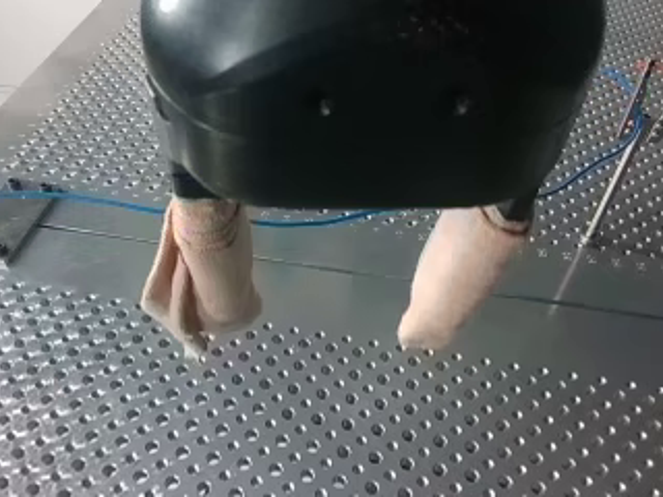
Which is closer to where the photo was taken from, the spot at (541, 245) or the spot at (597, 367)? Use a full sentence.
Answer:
Comparing the spot at (541, 245) with the spot at (597, 367), the nearer to the camera is the spot at (597, 367).
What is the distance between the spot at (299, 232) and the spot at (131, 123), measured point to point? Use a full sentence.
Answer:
As the crow flies, the spot at (299, 232) to the spot at (131, 123) is 23.9 centimetres.
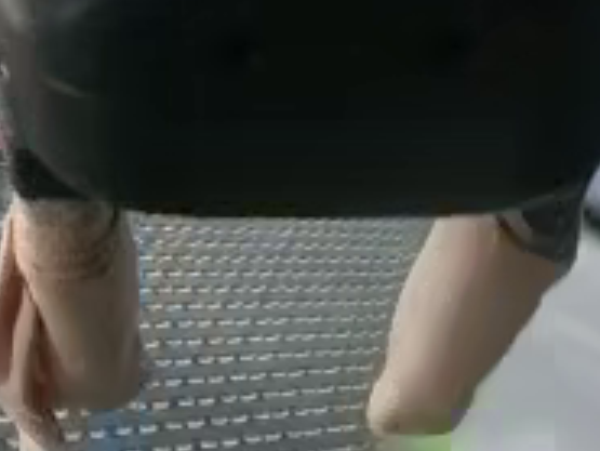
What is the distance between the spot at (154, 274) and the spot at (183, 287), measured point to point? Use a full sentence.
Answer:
As the crow flies, the spot at (154, 274) to the spot at (183, 287) is 1.9 centimetres.
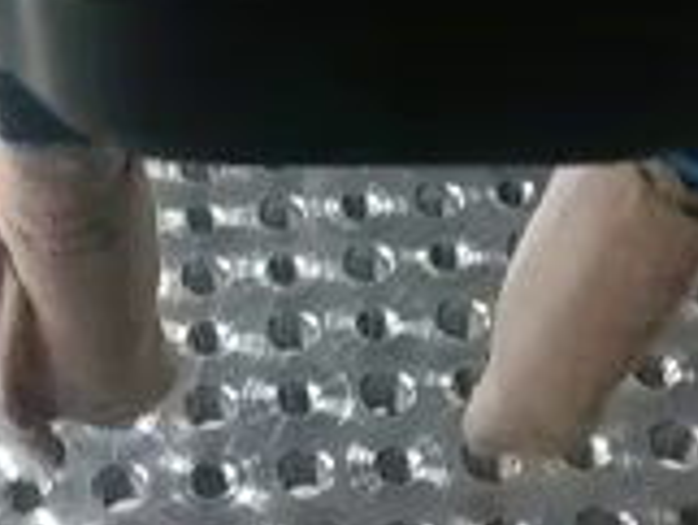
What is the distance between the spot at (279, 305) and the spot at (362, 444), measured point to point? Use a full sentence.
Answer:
As the crow flies, the spot at (279, 305) to the spot at (362, 444) is 3.2 centimetres.
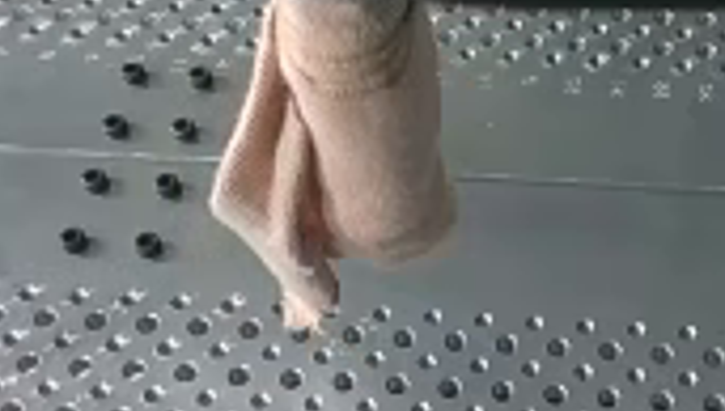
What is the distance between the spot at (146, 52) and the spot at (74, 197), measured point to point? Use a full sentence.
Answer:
As the crow flies, the spot at (146, 52) to the spot at (74, 197) is 8.2 centimetres.
